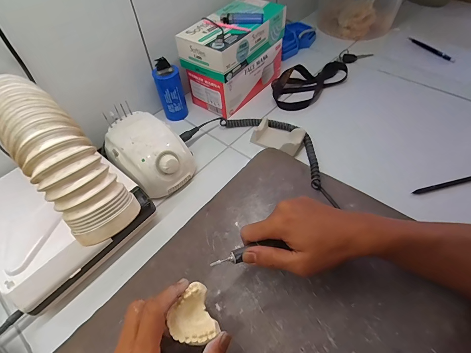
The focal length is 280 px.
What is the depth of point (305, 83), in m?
0.604
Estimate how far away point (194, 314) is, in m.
0.287
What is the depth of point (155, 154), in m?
0.430
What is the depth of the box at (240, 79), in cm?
60.3
